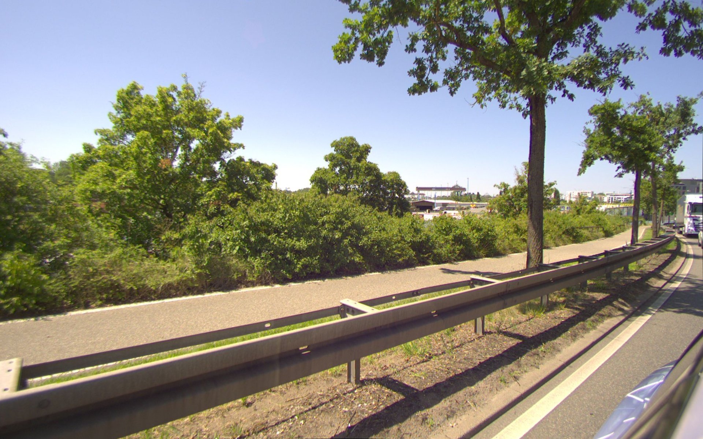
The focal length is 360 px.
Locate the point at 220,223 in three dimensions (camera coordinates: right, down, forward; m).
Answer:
(-2.54, 0.16, 7.30)

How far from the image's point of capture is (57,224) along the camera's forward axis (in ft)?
18.0

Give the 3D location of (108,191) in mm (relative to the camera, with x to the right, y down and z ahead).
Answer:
(-4439, -434, 6768)

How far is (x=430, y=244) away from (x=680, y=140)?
2331 cm

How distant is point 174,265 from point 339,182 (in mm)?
10142

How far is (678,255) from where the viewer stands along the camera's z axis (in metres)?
13.5

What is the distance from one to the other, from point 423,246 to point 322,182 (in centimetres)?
679

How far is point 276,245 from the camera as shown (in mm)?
6587

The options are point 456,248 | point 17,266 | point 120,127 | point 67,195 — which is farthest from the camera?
point 456,248

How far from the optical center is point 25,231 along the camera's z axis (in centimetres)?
529

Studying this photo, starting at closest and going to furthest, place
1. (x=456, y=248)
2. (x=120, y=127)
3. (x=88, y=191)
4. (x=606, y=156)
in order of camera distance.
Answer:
(x=88, y=191) → (x=120, y=127) → (x=456, y=248) → (x=606, y=156)

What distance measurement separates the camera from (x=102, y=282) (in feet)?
16.0

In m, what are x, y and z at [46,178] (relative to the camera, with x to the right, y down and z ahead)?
(-5.33, -0.63, 6.45)

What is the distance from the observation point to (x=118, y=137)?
348 inches

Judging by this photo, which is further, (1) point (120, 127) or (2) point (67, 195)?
(1) point (120, 127)

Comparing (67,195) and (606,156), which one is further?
(606,156)

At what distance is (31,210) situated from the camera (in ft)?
17.9

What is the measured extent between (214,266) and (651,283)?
889 cm

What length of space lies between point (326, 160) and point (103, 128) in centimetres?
1006

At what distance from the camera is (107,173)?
727 cm

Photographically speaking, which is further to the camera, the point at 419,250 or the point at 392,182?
the point at 392,182

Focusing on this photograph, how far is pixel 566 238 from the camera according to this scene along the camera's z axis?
59.3ft

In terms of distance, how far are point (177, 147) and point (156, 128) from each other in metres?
0.62
